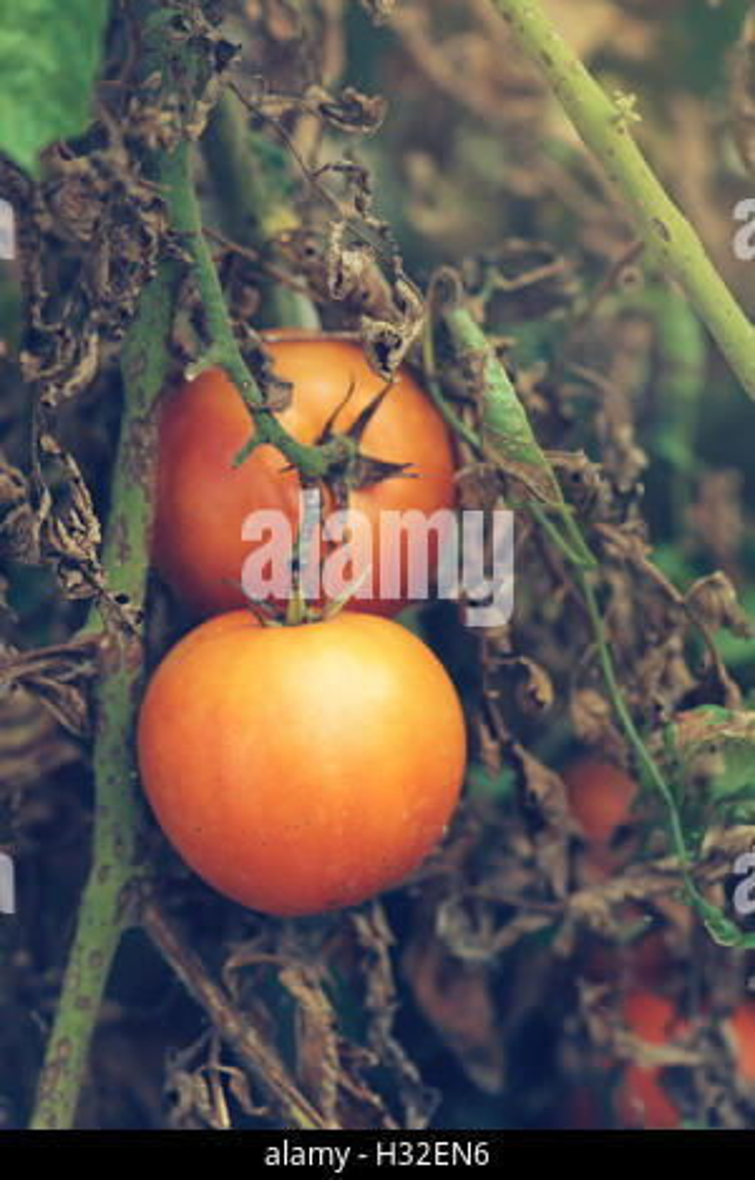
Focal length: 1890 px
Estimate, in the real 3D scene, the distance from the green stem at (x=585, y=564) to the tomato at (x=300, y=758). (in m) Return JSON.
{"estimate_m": 0.09}

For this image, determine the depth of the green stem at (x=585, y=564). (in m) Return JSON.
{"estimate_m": 0.43}

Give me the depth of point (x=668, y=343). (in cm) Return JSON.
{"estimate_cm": 58}

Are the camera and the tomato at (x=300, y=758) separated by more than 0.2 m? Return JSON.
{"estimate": true}

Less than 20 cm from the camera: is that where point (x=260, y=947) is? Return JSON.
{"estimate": false}

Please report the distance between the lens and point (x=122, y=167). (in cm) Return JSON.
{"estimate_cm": 39}

